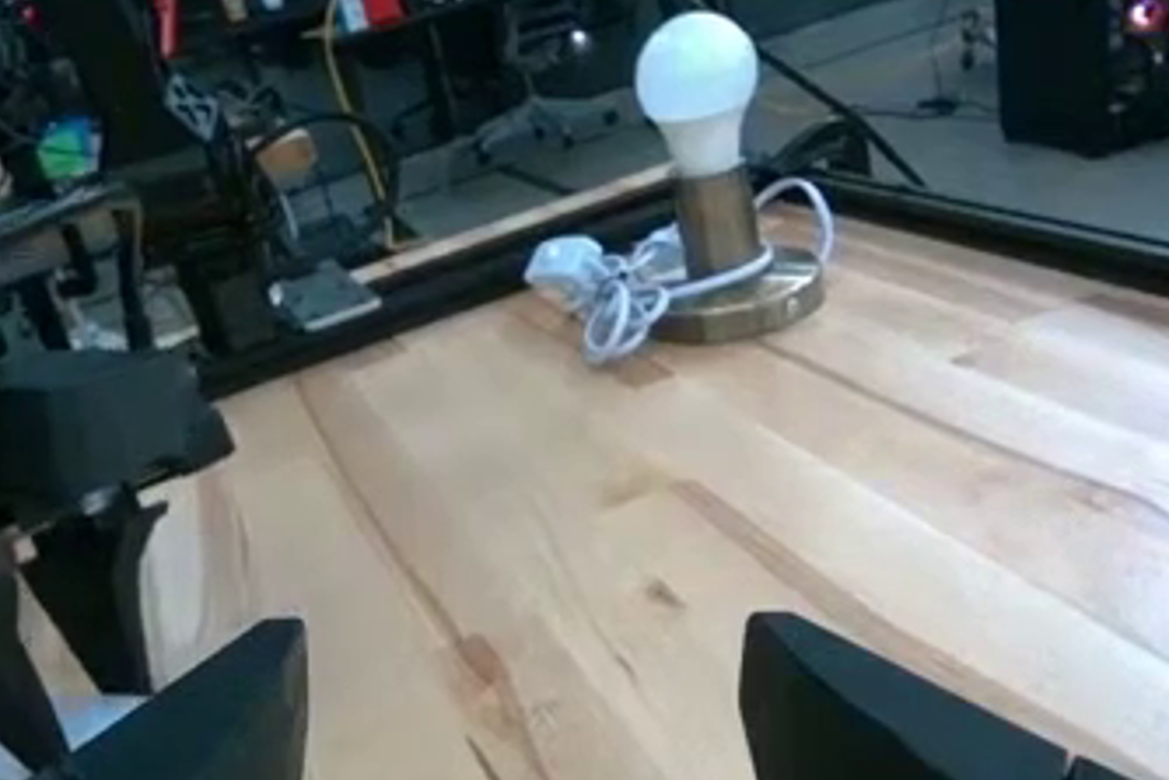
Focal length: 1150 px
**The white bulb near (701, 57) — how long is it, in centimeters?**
8.1

